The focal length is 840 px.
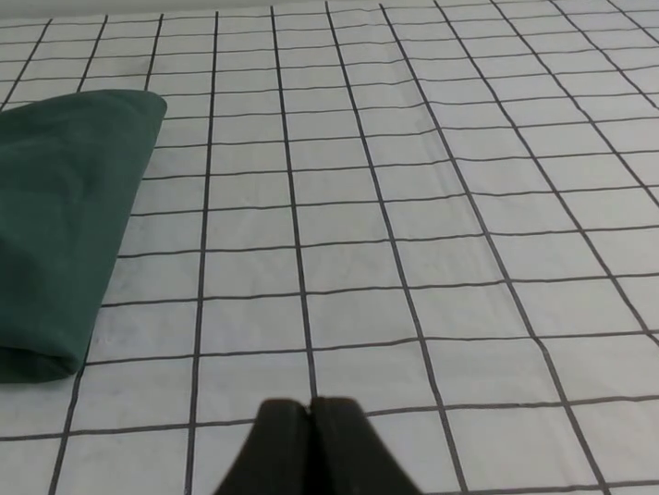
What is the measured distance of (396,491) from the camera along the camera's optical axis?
0.292 ft

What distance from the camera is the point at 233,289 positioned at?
1.286ft

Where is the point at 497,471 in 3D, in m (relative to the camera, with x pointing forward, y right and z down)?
(0.300, 0.059, 0.079)

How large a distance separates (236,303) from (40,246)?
90mm

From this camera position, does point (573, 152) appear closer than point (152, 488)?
No

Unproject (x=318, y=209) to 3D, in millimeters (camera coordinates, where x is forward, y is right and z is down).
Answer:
(452, -6, -20)

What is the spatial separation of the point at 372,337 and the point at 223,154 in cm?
19.1

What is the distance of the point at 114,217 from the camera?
40.7 centimetres

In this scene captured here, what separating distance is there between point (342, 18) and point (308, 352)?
43.6 centimetres

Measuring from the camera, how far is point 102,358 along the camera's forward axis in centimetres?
35.2

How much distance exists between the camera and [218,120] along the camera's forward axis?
0.544 metres

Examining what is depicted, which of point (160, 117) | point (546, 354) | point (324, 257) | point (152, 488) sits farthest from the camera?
point (160, 117)

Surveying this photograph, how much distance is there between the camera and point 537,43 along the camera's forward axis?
65.6 cm

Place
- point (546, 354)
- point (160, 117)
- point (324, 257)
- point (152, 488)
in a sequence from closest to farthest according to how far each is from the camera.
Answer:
point (152, 488), point (546, 354), point (324, 257), point (160, 117)

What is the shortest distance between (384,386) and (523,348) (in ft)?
0.204

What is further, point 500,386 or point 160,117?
point 160,117

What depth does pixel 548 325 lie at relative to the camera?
36.9 centimetres

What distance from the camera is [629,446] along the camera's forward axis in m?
0.314

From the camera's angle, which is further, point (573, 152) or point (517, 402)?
point (573, 152)

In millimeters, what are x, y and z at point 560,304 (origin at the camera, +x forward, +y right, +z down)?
(383, 103, 26)

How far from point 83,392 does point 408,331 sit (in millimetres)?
138

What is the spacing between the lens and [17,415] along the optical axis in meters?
0.325

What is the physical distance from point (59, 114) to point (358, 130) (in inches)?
7.20
